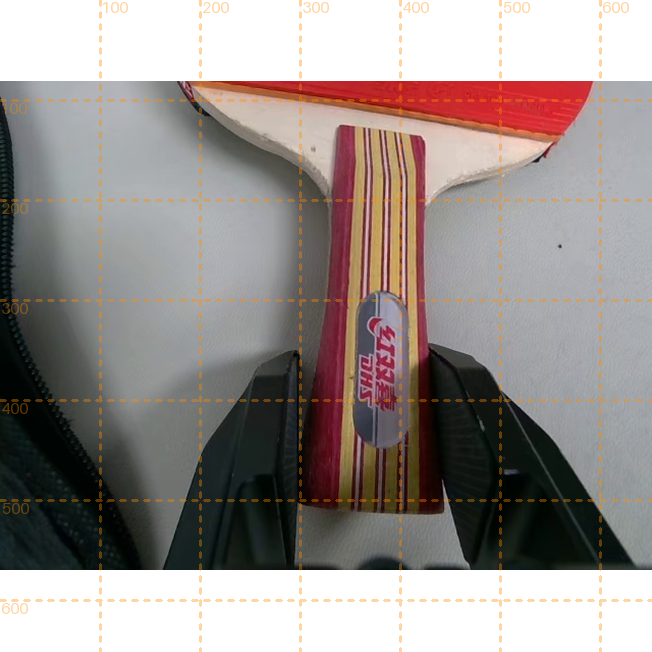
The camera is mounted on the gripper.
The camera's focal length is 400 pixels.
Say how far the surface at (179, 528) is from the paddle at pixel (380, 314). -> Around 5.7 centimeters, point to point.
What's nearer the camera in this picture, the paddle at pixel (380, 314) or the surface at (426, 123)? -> Should be the paddle at pixel (380, 314).
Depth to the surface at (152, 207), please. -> Its depth is about 11.5 centimeters.
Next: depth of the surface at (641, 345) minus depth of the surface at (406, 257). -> Roughly 2.1 centimeters farther from the camera.
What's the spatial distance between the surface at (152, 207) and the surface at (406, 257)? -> My estimate is 7.4 centimeters.
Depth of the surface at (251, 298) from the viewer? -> I'd say 10.9 centimeters.
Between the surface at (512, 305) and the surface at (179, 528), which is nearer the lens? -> It's the surface at (179, 528).
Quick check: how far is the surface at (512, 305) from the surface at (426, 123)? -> They're about 6.0 centimeters apart.
